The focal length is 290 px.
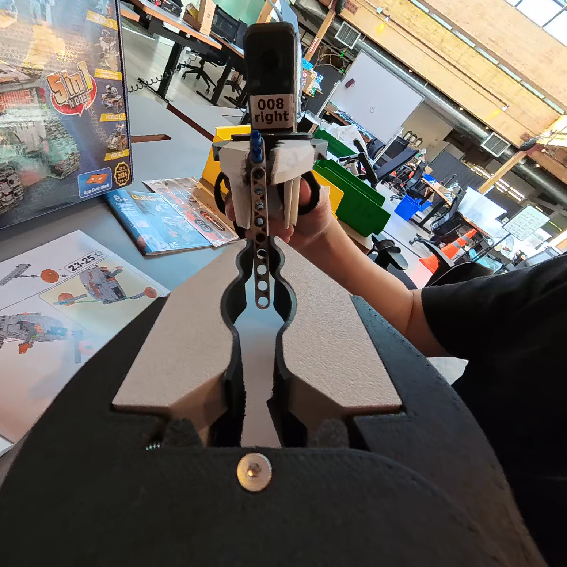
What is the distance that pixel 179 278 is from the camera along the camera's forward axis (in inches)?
13.99

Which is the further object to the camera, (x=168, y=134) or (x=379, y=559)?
(x=168, y=134)

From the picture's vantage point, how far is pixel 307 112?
1415 millimetres

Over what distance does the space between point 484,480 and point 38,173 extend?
14.09 inches

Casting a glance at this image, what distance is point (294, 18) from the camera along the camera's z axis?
1224 millimetres

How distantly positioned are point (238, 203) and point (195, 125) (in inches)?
30.86

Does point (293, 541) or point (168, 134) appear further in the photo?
point (168, 134)

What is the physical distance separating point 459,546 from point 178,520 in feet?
0.135

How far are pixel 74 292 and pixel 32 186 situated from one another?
0.105 m

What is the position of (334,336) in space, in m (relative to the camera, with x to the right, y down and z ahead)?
(0.013, 0.014, 0.083)

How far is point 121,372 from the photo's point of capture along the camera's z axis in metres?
0.070

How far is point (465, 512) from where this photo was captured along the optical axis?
0.053 metres

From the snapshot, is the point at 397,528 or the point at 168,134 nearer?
the point at 397,528

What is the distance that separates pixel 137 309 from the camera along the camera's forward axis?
29.0 cm

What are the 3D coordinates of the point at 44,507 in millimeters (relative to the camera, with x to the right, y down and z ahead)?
(-40, 37, 49)

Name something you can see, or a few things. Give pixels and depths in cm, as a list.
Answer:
- green bin [353,193]: 88.5 cm
- open instruction booklet [26,315]: 22.2 cm
- grey perforated beam [260,205]: 14.0 cm
- kit box [7,68]: 20.4 cm

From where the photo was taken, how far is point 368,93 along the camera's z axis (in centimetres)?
340.8

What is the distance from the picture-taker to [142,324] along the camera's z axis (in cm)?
8.4
